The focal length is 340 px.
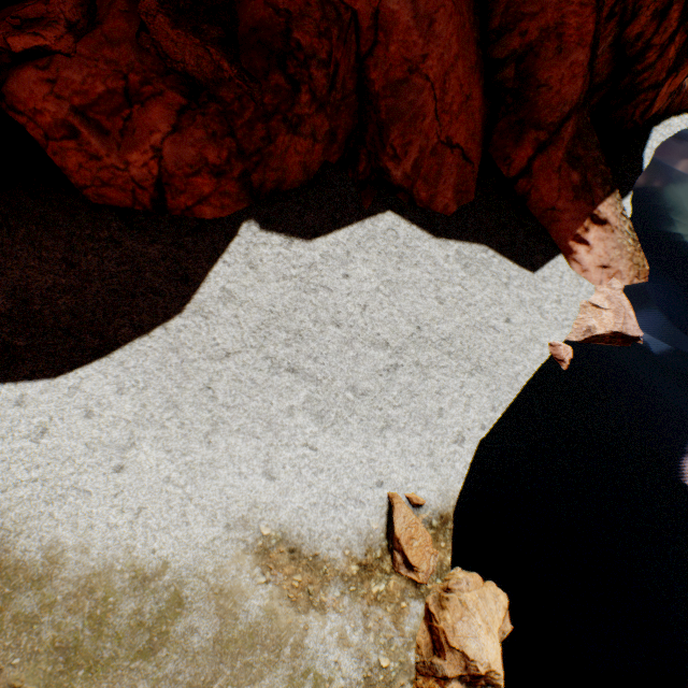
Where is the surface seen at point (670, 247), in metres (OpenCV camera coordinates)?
(12.92, -3.81, 13.62)

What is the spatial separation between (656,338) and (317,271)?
11.2 meters

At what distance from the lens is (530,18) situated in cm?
1012

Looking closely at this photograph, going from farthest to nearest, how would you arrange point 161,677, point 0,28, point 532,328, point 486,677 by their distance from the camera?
point 532,328, point 0,28, point 486,677, point 161,677

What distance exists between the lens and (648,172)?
16375mm

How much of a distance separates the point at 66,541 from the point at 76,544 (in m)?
0.18

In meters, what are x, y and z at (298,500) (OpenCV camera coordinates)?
(-0.88, 3.01, 6.63)

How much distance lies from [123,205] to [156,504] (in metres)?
6.26

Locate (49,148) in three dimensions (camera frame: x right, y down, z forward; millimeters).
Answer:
(-6253, -4150, 7316)

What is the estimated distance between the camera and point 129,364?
689 cm

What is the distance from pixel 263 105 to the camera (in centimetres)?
746

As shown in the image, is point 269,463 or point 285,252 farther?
point 285,252

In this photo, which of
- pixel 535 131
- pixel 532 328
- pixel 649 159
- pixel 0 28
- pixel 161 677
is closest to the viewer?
pixel 161 677

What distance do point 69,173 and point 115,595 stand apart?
8179 mm

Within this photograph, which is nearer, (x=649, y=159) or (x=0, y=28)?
(x=0, y=28)

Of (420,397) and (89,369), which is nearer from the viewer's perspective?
(89,369)

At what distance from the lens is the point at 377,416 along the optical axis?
25.4ft

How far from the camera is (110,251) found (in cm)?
741

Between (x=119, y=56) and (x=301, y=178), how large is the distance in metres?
4.22

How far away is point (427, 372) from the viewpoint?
28.1 feet

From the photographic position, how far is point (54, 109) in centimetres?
696

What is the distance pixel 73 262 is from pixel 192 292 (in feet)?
8.11

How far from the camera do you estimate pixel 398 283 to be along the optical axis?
8.83 meters
